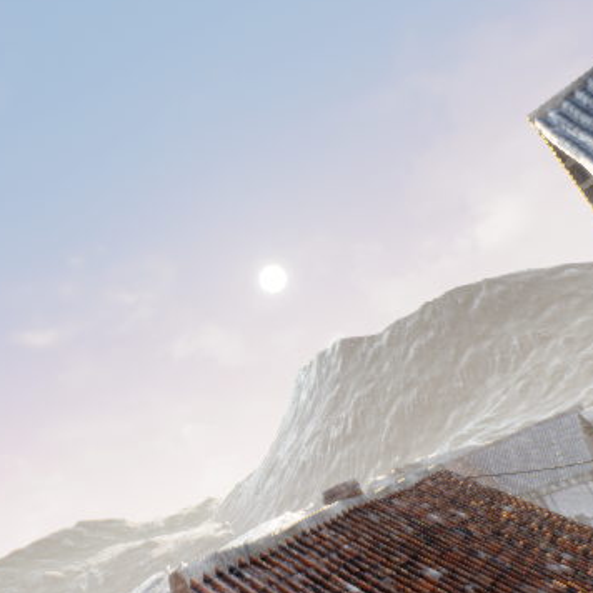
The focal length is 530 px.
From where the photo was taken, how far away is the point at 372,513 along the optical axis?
25.2ft

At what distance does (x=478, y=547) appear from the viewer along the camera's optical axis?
25.0 ft

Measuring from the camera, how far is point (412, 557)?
6.73 meters

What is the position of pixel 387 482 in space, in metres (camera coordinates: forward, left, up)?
(50.33, -8.15, -17.72)

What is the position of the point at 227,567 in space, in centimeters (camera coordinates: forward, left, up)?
(524, 74, -283)

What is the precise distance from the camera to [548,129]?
836 centimetres

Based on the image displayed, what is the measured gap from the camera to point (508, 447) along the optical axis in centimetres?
3352

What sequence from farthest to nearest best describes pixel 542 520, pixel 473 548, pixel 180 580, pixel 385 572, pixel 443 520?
pixel 542 520
pixel 443 520
pixel 473 548
pixel 385 572
pixel 180 580

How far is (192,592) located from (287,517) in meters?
46.4

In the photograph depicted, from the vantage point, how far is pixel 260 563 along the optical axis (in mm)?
5494

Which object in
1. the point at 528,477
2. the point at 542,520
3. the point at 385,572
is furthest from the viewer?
the point at 528,477

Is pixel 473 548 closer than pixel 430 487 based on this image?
Yes

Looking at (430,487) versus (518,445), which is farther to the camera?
(518,445)

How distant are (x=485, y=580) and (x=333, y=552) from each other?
1928mm

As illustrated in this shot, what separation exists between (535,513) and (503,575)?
11.1ft

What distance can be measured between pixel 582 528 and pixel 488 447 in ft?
86.7

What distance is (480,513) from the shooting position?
909 centimetres

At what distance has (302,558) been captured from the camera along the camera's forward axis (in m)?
5.87

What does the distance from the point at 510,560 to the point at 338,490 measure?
105 inches

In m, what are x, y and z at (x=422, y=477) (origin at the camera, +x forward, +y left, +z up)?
(10.27, -2.30, -3.49)

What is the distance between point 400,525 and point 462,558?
35.8 inches

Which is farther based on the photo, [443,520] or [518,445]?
[518,445]

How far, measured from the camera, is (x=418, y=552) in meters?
6.89
